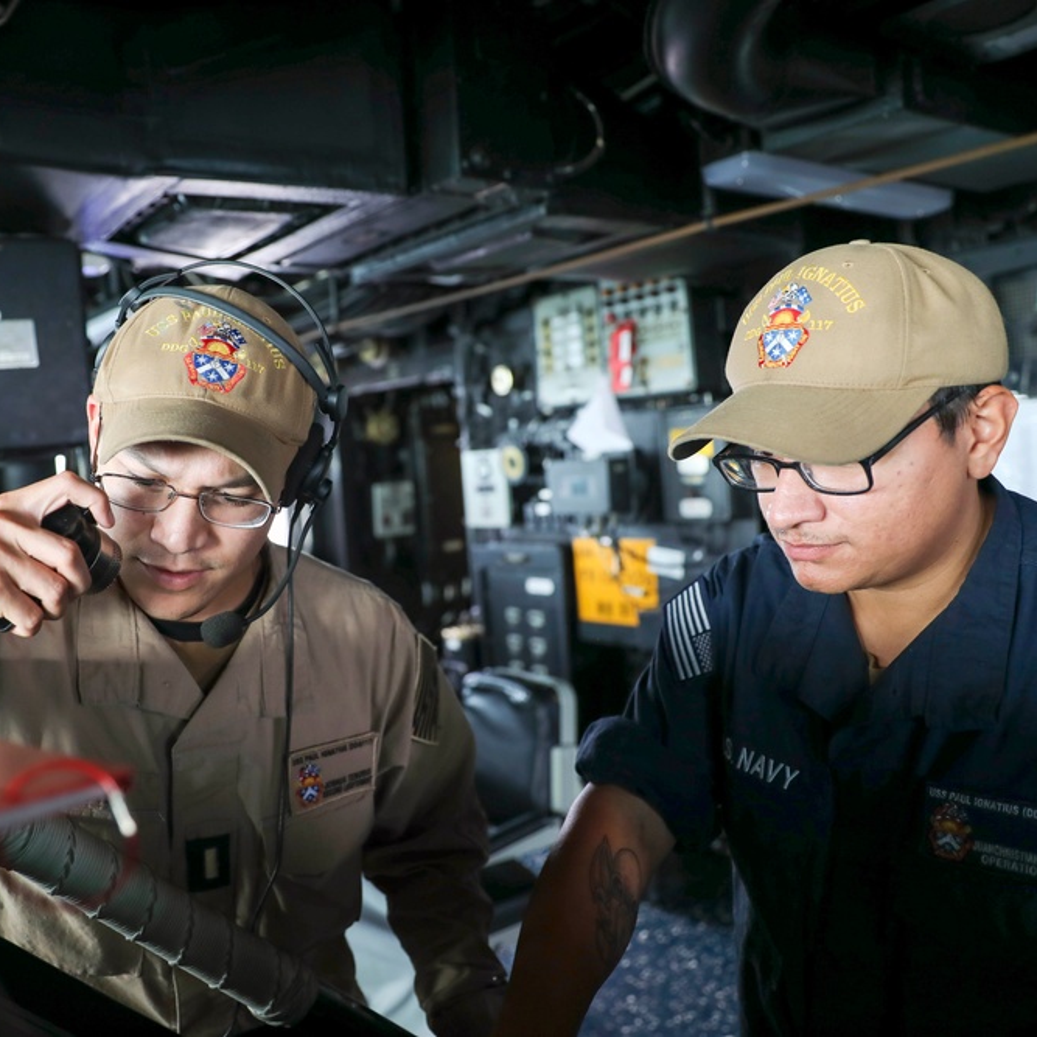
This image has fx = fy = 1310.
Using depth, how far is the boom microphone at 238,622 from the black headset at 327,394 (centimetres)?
19.8
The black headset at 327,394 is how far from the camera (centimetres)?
103.4
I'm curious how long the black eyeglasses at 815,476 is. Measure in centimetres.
20.4
